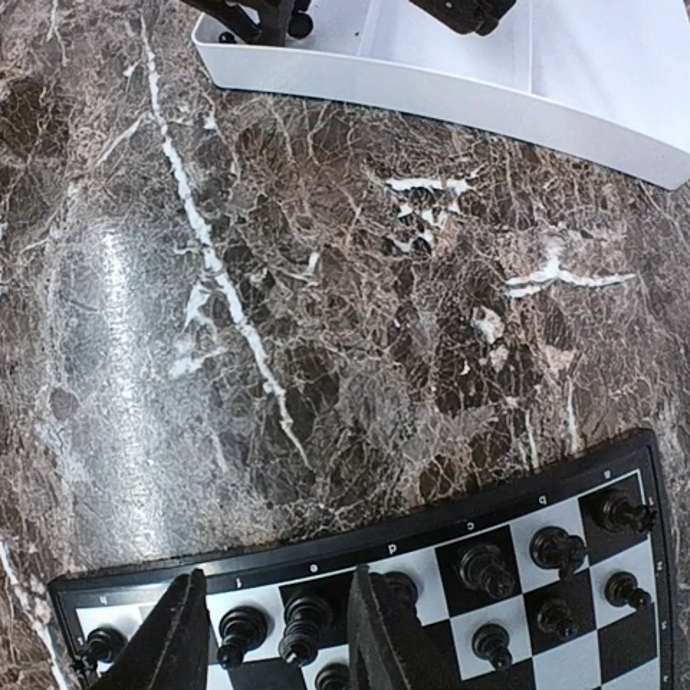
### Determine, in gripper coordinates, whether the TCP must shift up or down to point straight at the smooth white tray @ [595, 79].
Up

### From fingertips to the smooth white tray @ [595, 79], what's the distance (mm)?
About 290 mm

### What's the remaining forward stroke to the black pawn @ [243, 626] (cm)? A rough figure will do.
About 5 cm

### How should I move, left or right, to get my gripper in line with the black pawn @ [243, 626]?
Left

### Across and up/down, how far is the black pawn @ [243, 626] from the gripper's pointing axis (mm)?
13 mm to the left / 85 mm down

